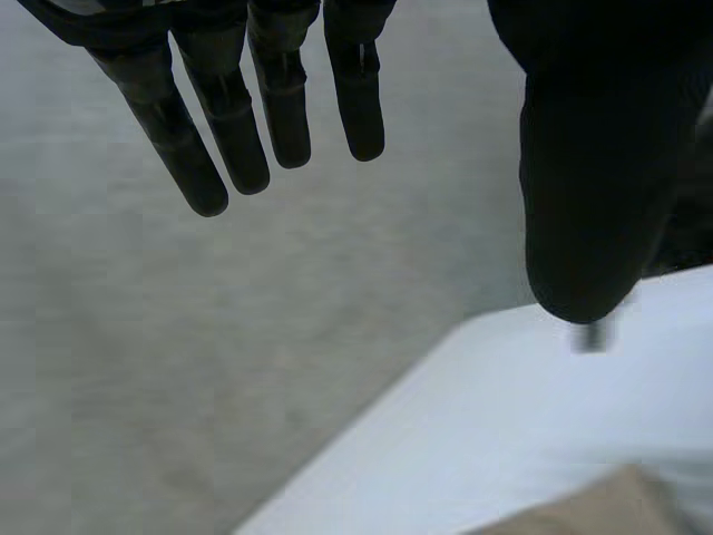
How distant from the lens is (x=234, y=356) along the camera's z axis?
684 mm

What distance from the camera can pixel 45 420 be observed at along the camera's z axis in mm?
533

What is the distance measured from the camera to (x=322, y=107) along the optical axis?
0.914 m

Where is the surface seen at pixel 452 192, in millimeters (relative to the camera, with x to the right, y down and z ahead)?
(236, -196, 1083)

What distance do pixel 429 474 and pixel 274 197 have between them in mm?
535

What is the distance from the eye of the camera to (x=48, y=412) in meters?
0.537

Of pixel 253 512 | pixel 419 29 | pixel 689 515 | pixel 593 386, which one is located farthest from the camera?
pixel 419 29

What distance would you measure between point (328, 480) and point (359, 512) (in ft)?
0.385

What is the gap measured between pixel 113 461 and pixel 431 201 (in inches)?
31.33

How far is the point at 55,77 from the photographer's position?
2.093 feet

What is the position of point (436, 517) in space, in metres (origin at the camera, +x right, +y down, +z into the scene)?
(0.071, 0.223, 0.392)

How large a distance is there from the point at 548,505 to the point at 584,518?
0.031m

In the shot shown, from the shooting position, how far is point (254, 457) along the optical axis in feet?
2.170

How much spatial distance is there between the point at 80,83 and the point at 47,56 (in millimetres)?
53

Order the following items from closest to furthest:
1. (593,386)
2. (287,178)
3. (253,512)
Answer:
(593,386) < (253,512) < (287,178)

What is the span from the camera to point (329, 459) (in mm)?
632

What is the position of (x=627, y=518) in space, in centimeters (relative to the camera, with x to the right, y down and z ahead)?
(18.2, 16.7, 29.2)

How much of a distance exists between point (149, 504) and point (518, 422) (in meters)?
0.482

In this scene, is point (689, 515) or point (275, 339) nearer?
point (689, 515)

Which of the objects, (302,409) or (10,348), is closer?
(10,348)

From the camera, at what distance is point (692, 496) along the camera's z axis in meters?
0.284

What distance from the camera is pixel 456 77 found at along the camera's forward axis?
3.931 ft
